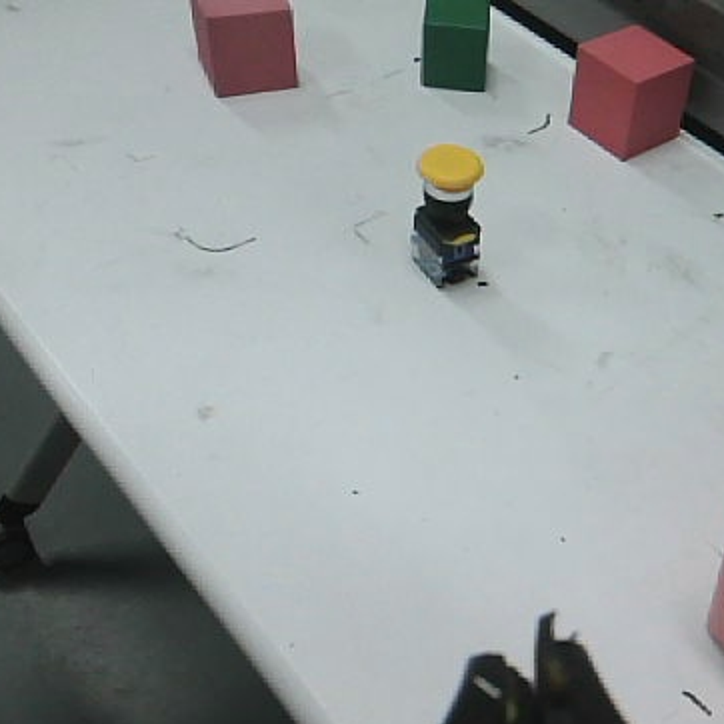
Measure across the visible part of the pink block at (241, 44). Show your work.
Real size ≈ 6.5 cm
Edge pixels: (199, 50), (292, 37)
Apparent size = sqrt((292 - 199)^2 + (50 - 37)^2) = 94 px
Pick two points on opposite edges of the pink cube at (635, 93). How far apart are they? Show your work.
Real size ≈ 8.1 cm
Edge pixels: (575, 78), (684, 106)
Apparent size = sqrt((684 - 575)^2 + (106 - 78)^2) = 113 px
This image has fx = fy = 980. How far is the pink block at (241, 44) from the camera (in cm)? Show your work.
Depth = focal length * real size / apparent size = 980 * 6.5 / 94 = 67.8 cm
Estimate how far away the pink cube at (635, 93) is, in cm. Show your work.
Depth = focal length * real size / apparent size = 980 * 8.1 / 113 = 70.2 cm
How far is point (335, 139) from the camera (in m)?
0.696
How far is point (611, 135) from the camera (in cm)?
70.9
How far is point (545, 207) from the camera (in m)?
0.672
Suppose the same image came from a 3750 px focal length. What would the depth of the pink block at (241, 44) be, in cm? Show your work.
Depth = focal length * real size / apparent size = 3750 * 6.5 / 94 = 259.3 cm
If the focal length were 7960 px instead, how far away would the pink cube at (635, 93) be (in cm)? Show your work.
Depth = focal length * real size / apparent size = 7960 * 8.1 / 113 = 570.6 cm
